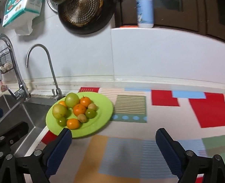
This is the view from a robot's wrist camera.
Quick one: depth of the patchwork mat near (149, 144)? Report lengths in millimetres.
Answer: 236 mm
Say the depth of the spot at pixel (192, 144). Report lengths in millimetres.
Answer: 209 mm
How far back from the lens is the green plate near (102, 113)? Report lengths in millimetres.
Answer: 334 mm
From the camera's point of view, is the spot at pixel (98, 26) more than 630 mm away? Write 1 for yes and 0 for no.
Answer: 0
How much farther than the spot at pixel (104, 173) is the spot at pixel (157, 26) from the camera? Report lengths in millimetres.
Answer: 188 mm
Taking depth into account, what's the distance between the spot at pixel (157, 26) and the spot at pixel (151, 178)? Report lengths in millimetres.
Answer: 481 mm
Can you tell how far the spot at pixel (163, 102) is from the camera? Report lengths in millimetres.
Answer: 369 mm
